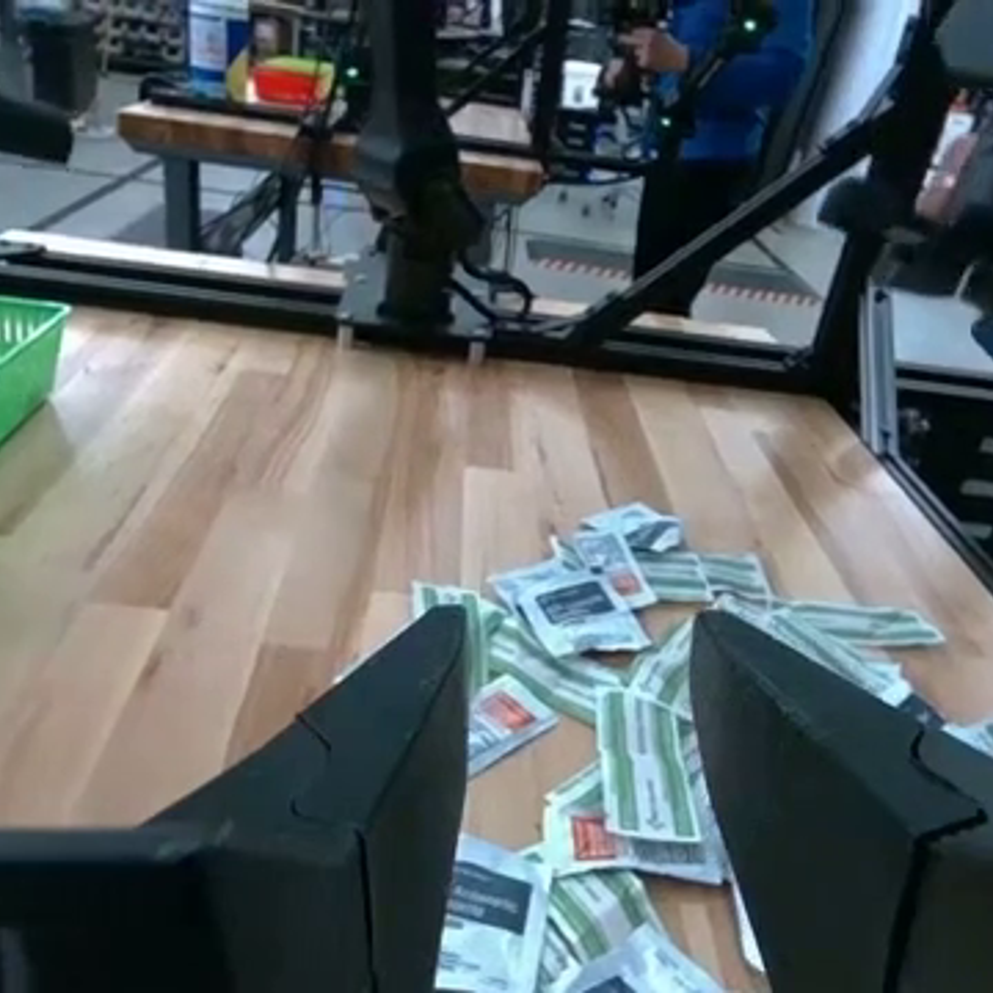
Exchanging the white packet seen at (497, 900) with the green-and-white strip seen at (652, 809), does the white packet seen at (497, 900) travel toward the image's right or left side?
Answer: right
After trading the spots of the green-and-white strip and the white packet seen at (497, 900), which way would the green-and-white strip have moved in the picture, left or right?
Answer: left
